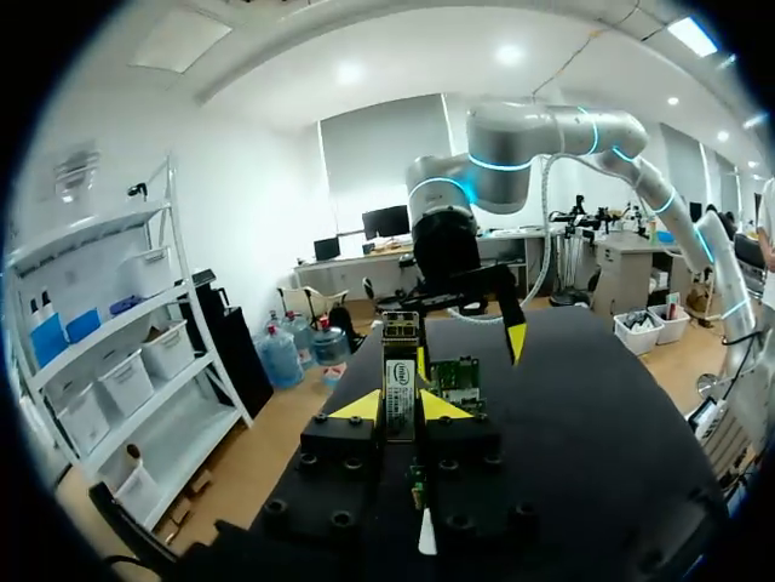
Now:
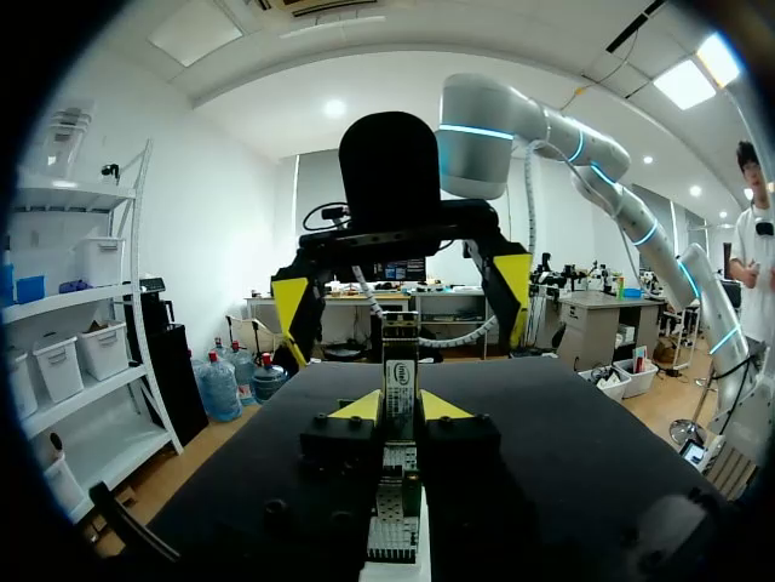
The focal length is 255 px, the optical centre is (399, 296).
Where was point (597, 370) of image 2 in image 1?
[632, 314]
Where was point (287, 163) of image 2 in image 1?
[310, 130]
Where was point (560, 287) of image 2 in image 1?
[594, 230]
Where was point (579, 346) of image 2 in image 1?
[615, 289]
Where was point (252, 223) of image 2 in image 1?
[286, 196]
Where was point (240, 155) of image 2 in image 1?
[260, 136]
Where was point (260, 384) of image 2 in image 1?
[321, 347]
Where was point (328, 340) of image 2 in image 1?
[378, 294]
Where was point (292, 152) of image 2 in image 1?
[313, 119]
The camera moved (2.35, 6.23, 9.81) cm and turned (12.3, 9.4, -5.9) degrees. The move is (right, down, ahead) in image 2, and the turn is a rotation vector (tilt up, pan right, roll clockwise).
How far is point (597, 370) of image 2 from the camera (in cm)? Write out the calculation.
Same point in image 1: (632, 314)
Lens distortion: too large to triangulate
Depth: about 148.9 cm
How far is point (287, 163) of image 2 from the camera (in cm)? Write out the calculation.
Same point in image 1: (310, 130)
Lens distortion: too large to triangulate
Depth: about 291.6 cm
